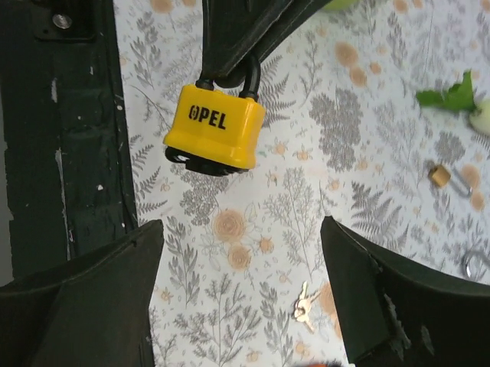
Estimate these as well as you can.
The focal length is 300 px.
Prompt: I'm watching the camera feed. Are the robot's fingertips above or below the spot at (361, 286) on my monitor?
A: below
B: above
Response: B

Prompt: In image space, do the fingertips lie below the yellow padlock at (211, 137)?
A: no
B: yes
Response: B

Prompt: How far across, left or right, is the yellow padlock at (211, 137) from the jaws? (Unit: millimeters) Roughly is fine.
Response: left by 15 millimeters

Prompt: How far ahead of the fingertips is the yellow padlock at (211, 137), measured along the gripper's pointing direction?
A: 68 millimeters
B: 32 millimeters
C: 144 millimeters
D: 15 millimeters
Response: B

